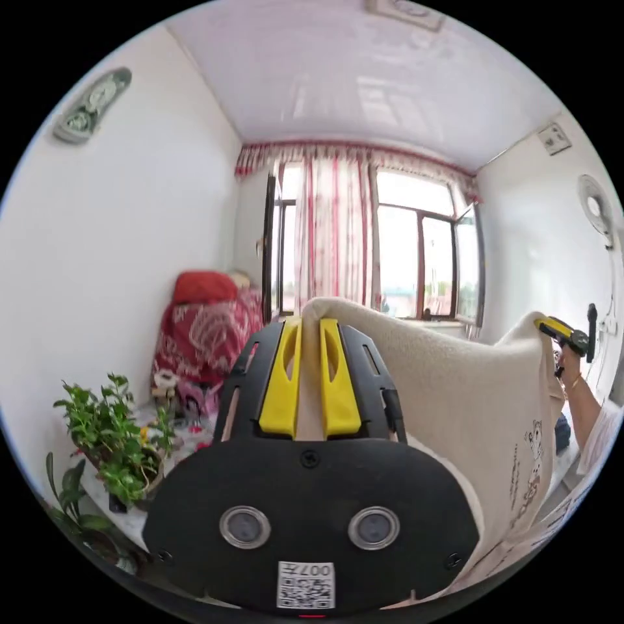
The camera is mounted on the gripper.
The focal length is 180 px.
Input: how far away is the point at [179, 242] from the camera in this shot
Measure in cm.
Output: 111.0 cm
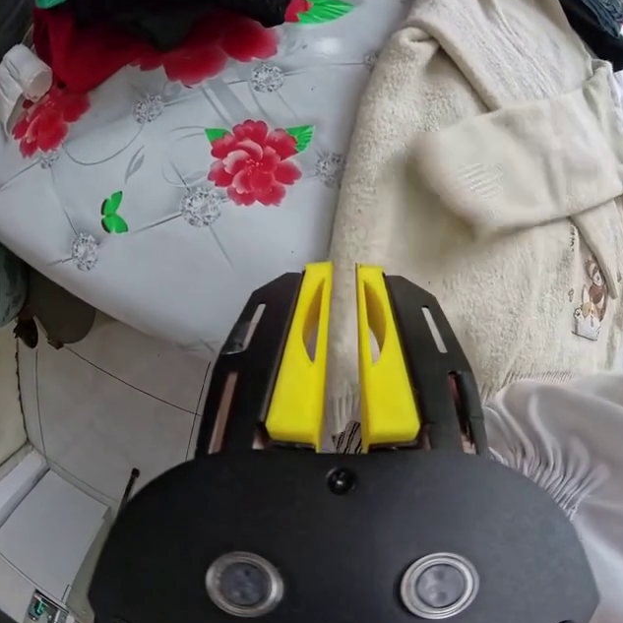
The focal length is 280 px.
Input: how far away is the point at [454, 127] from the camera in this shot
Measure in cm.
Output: 19.0 cm
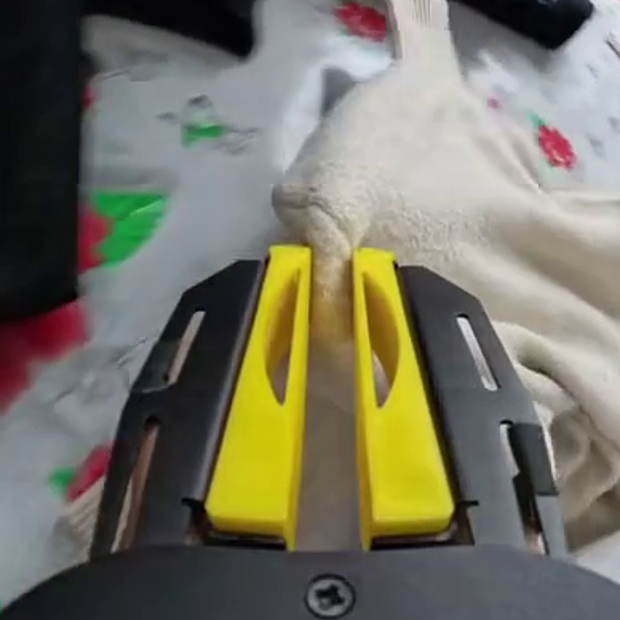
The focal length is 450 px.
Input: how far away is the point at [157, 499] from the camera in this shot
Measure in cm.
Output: 6.7 cm
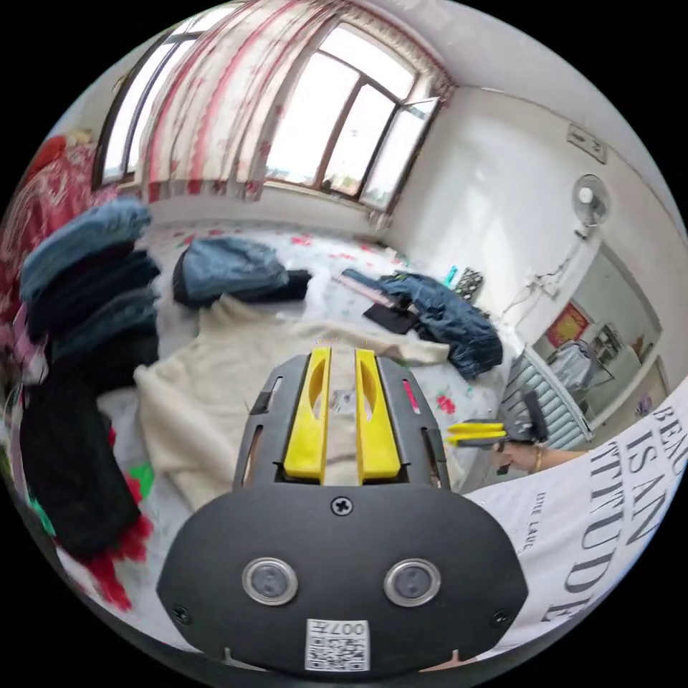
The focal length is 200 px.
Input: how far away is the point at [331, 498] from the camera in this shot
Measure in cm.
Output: 4.8 cm
